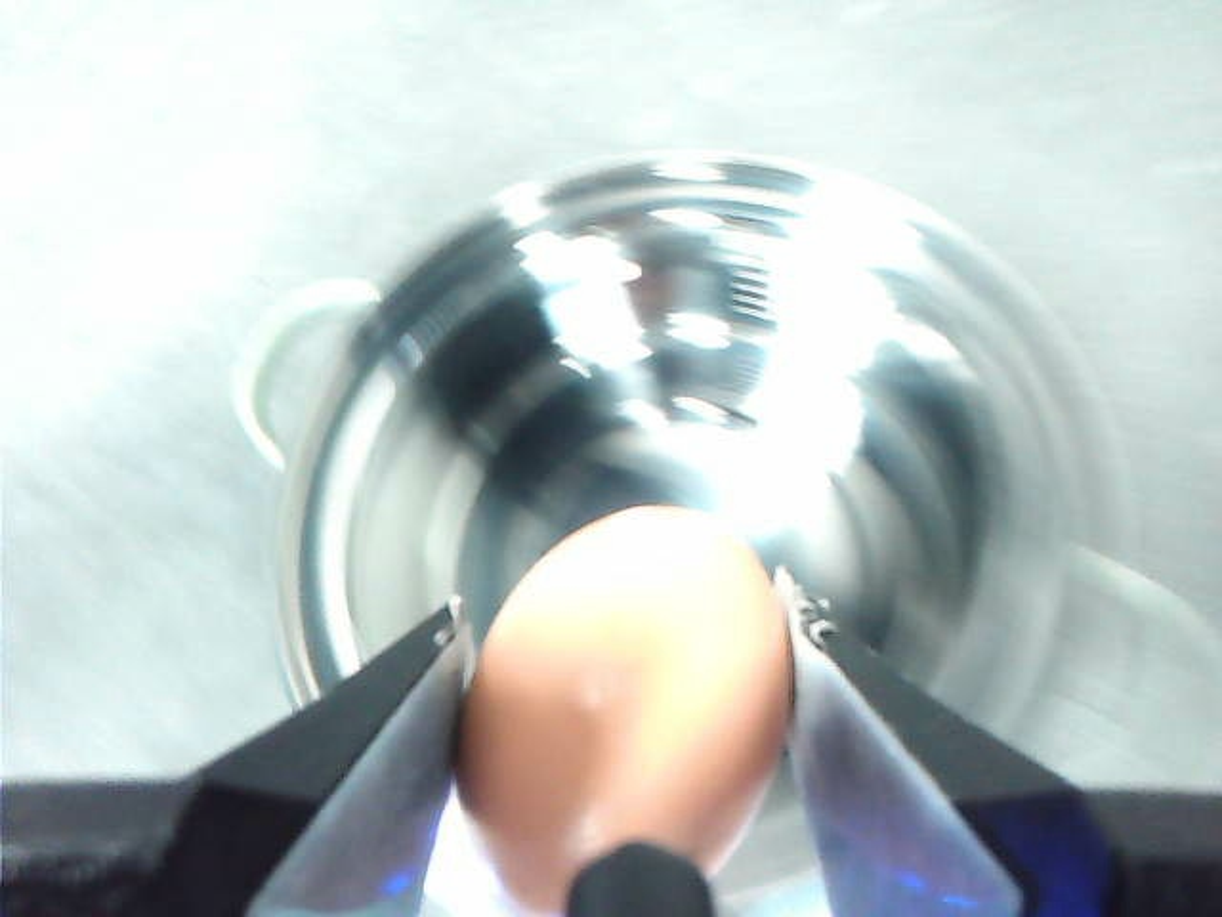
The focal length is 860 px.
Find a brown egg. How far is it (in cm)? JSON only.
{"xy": [625, 711], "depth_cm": 10.5}
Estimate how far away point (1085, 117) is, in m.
0.43
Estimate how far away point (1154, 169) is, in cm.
41.5
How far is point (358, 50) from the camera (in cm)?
50.0
